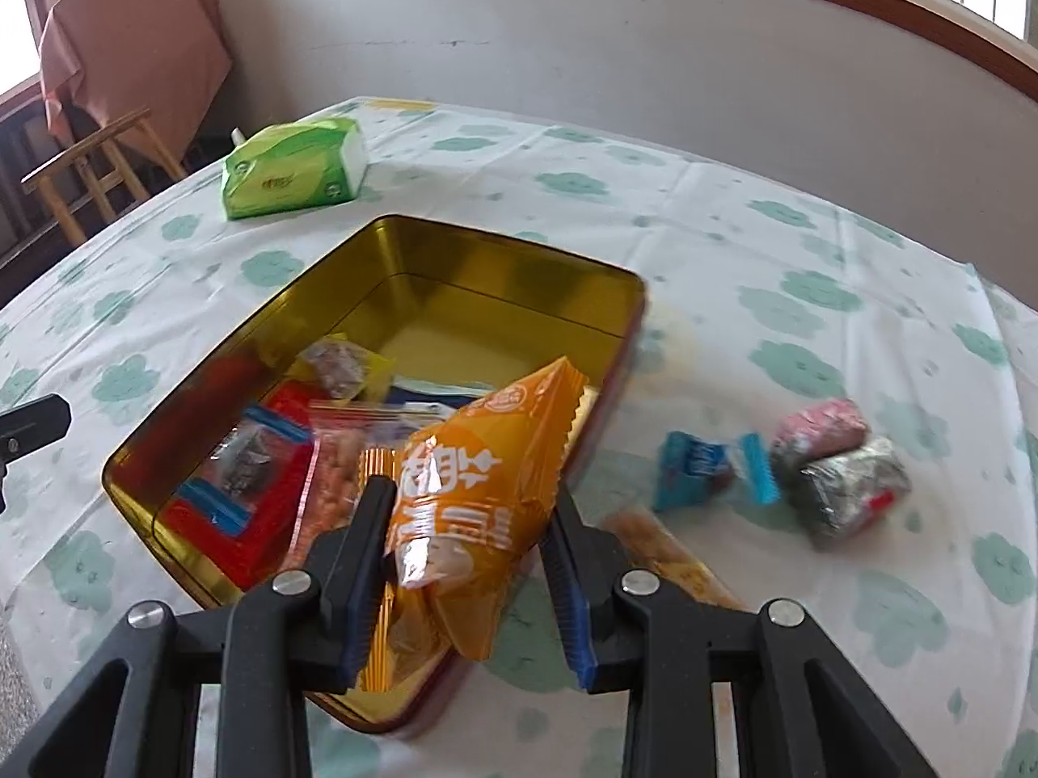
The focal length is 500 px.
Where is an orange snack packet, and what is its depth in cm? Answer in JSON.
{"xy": [474, 477], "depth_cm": 9.0}
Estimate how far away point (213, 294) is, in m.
0.36
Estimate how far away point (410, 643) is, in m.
0.09
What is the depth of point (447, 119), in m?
0.59
